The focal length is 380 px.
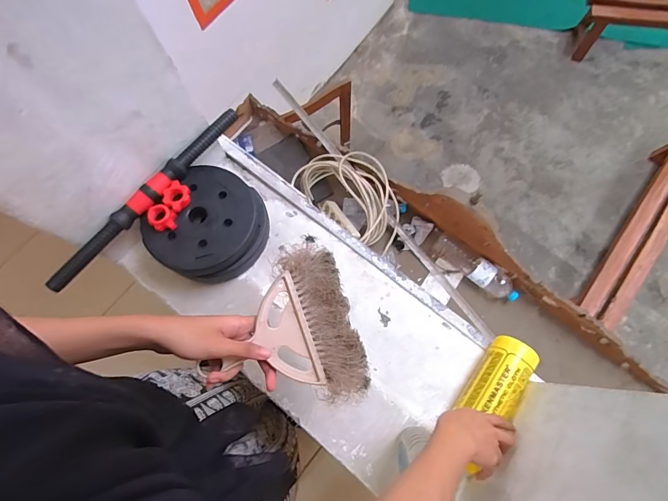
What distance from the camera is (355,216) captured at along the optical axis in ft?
4.38

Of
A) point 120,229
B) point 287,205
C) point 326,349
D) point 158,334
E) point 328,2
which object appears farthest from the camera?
point 328,2

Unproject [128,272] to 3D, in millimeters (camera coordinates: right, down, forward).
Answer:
(-351, 37, 649)

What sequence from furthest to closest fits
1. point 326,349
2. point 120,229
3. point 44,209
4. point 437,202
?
point 437,202 → point 120,229 → point 44,209 → point 326,349

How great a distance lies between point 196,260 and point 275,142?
3.326 feet

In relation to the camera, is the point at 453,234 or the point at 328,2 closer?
the point at 453,234

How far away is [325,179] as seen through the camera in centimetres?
138.8

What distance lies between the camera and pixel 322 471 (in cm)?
105.7

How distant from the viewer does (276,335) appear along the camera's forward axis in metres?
0.41

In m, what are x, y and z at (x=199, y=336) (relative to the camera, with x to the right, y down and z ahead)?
(-0.129, 0.083, 0.363)

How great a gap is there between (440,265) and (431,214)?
0.18m

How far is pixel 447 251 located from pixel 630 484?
3.207ft

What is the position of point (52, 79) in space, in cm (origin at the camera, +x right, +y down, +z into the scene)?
(-29.7, -18.0, 40.2)

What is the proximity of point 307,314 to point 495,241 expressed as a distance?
858 millimetres

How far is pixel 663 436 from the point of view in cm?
29.7

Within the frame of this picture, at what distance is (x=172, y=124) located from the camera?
1.853 feet

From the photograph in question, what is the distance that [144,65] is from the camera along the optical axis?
1.571 ft

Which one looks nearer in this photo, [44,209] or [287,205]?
[44,209]

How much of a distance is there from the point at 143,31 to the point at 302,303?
0.37 metres

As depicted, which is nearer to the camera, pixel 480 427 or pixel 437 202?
pixel 480 427

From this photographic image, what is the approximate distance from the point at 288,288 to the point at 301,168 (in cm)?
95.5

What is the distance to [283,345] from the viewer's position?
0.41 meters

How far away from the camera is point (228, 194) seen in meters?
0.62
